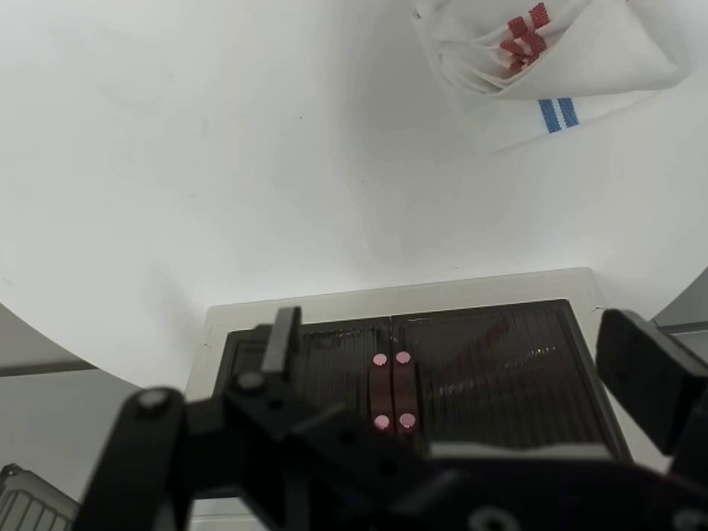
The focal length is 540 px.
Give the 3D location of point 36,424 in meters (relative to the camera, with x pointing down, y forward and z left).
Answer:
(0.298, 1.007, 0.596)

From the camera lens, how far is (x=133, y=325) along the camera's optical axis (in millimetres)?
727

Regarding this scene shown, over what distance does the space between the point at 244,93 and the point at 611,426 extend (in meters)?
0.45

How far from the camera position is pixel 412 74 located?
0.48 m

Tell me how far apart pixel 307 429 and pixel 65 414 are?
1086mm

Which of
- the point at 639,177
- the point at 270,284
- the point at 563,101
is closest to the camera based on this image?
the point at 563,101

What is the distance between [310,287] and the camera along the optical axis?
0.66 m

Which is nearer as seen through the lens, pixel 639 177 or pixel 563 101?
pixel 563 101

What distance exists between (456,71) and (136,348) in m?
0.59

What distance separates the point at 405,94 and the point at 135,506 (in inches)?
18.19

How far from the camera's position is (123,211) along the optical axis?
0.59m

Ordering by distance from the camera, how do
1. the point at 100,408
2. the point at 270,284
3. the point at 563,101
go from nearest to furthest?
1. the point at 563,101
2. the point at 270,284
3. the point at 100,408

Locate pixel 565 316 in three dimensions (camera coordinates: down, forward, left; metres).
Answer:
(0.054, 0.584, -0.227)

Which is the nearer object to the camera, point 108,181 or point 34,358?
point 108,181

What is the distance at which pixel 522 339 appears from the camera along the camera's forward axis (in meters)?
0.57

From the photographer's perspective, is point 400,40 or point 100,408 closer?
point 400,40

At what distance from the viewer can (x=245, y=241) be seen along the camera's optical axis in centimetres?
61.6

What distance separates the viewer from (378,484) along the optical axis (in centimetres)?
8.2

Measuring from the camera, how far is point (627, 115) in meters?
0.51

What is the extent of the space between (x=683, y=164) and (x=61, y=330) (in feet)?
2.58

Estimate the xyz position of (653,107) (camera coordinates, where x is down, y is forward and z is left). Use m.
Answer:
(-0.145, 0.500, -0.274)

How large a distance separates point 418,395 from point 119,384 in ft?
2.31

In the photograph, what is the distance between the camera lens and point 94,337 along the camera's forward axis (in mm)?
751
